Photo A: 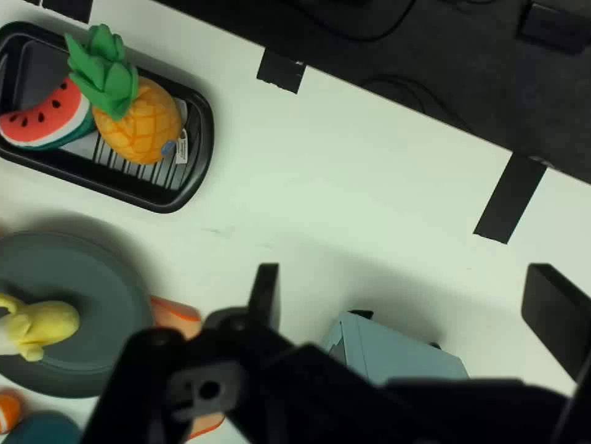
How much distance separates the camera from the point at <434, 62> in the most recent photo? Approximately 1.250 m.
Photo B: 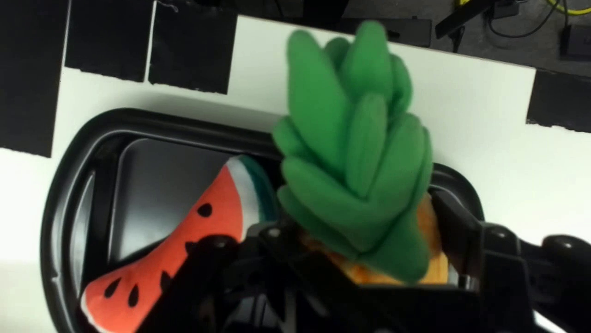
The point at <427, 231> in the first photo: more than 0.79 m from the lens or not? No.
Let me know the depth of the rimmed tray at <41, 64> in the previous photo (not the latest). Approximately 0.515 m.
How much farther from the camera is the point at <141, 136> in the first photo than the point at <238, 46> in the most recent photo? 0.246 m.
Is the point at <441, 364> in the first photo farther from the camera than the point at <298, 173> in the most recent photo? Yes.
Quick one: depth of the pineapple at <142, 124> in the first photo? Approximately 0.450 m.
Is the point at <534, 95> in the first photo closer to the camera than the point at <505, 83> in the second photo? No.
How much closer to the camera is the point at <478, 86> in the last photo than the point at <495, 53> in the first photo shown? 1.025 m.
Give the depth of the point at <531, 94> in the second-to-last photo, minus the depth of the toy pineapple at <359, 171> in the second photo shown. 1.169 m.
